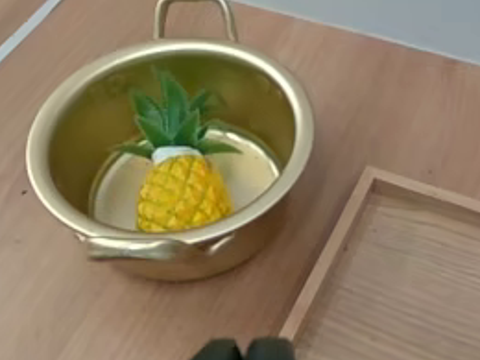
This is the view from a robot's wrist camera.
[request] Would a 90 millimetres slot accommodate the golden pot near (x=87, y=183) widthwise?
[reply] nope
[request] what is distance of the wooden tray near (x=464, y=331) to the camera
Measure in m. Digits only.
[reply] 0.423
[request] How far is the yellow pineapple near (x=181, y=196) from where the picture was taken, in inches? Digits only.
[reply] 16.8
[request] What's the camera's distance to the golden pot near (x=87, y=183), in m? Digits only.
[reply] 0.460
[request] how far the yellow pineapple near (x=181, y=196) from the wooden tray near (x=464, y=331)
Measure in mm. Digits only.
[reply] 185
